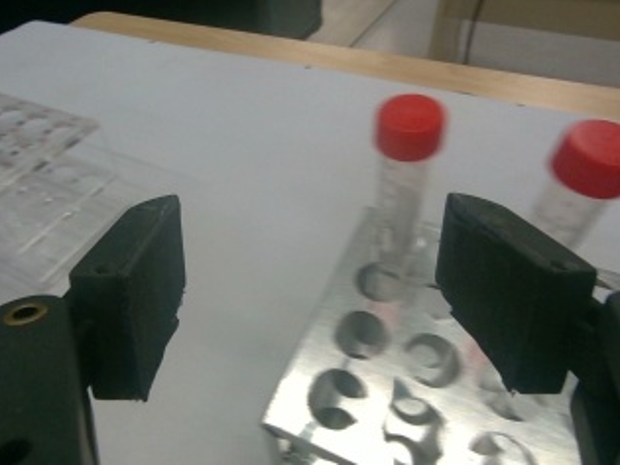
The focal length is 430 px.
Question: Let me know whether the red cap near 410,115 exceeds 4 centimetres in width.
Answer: No.

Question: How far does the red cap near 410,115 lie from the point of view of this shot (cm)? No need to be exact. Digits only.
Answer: 13

